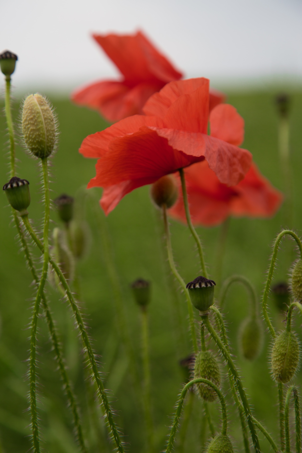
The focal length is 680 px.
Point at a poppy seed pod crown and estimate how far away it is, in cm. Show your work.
Position in the image: (201, 292)
Opposite edges: (200, 276), (203, 311)
Apparent size = sqrt((203 - 200)^2 + (311 - 276)^2) = 35 px
Actual size: about 1.1 cm
Depth = focal length * actual size / apparent size = 680 * 1.1 / 35 = 21.4 cm
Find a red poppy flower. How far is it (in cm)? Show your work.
Position in the image: (164, 143)
Opposite edges: (86, 157), (240, 117)
Apparent size = sqrt((240 - 86)^2 + (157 - 117)^2) = 159 px
Actual size: about 5.9 cm
Depth = focal length * actual size / apparent size = 680 * 5.9 / 159 = 25.2 cm
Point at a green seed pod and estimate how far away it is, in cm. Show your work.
Position in the image: (39, 126)
Opposite edges: (34, 94), (43, 158)
Apparent size = sqrt((43 - 34)^2 + (158 - 94)^2) = 65 px
Actual size: about 2.2 cm
Depth = focal length * actual size / apparent size = 680 * 2.2 / 65 = 23.0 cm
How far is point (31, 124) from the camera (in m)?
0.234
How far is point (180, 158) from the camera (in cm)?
25.8
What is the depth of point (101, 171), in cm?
25.0
